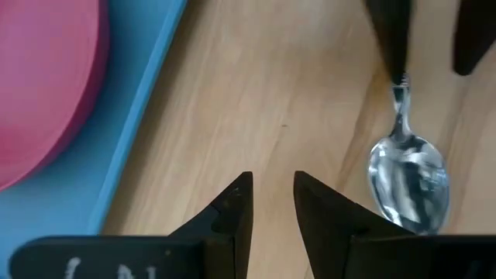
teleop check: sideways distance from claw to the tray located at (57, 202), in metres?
The lateral offset of the tray located at (57, 202) from the gripper fingertips is 0.177 m to the left.
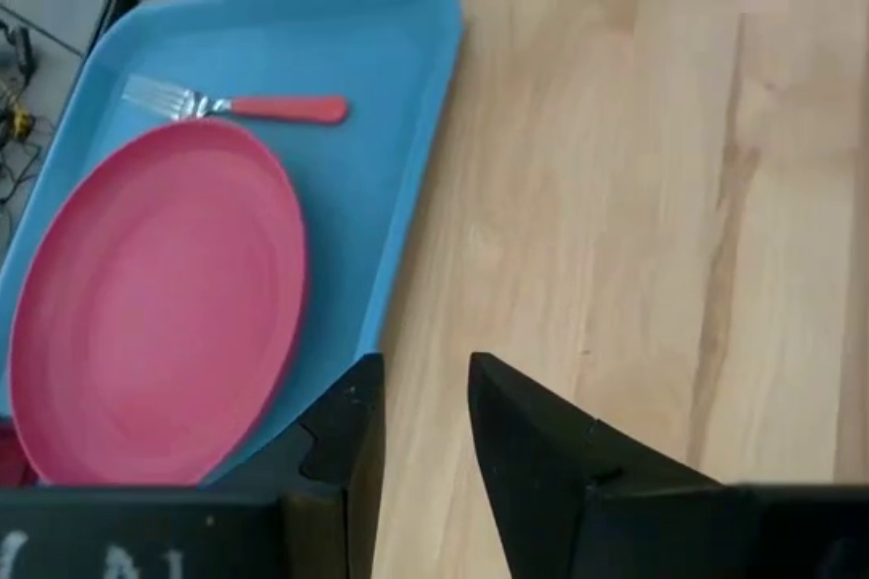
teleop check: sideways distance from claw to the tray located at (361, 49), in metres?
The lateral offset of the tray located at (361, 49) from the gripper fingertips is 0.024 m to the left.
